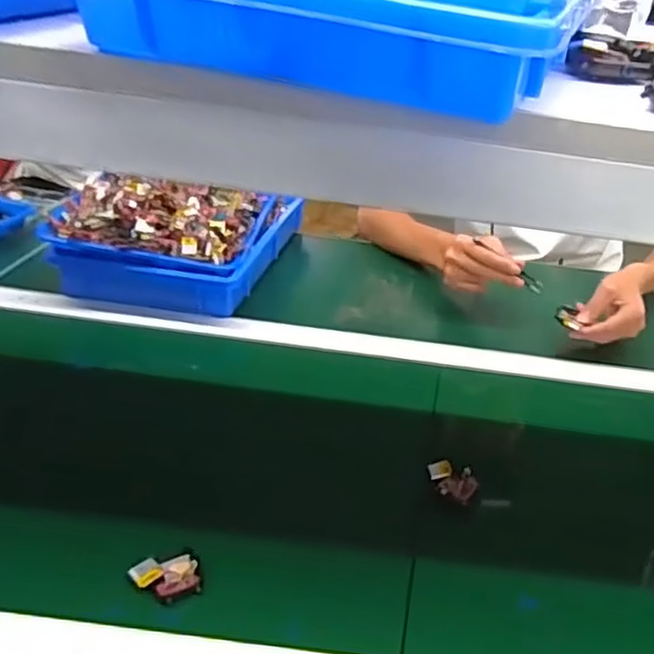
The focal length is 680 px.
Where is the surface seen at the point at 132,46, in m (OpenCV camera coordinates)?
(-0.079, -0.122, 0.316)

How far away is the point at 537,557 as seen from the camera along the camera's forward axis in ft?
4.070

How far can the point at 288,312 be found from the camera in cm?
93.5

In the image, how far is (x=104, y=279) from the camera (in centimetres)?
90.7

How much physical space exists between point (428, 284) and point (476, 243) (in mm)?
159

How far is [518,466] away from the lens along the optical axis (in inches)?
49.92

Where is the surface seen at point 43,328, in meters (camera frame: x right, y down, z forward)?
(-0.371, 0.001, 1.040)

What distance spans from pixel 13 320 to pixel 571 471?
0.957m

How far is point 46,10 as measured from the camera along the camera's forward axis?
0.363 metres

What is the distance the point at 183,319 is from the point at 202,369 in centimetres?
9.3

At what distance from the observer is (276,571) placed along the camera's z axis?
23.06 inches

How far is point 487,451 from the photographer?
49.24 inches

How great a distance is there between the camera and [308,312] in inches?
36.67

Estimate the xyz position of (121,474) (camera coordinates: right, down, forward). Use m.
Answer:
(-0.270, 0.205, 1.036)

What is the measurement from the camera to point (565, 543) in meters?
1.232
